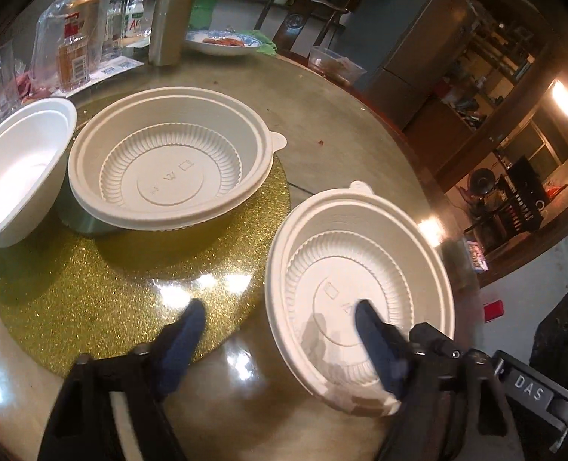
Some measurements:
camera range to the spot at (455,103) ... 118.9 cm
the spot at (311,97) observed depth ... 39.0 cm
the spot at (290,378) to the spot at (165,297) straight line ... 11.0 cm
